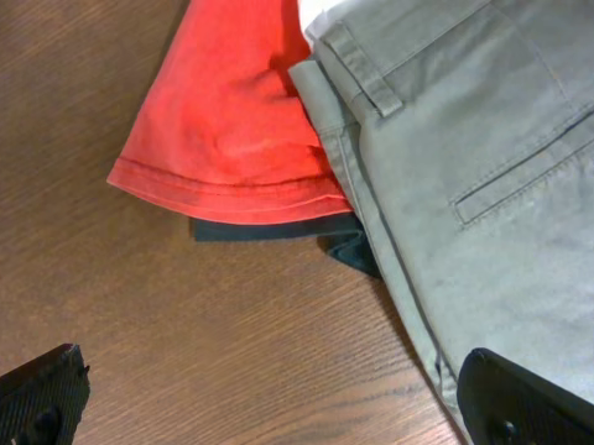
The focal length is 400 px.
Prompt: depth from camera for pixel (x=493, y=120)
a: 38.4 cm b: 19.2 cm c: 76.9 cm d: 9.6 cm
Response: b

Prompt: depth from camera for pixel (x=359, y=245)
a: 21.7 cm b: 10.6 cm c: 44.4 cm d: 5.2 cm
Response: a

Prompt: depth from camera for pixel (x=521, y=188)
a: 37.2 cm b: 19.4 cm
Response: b

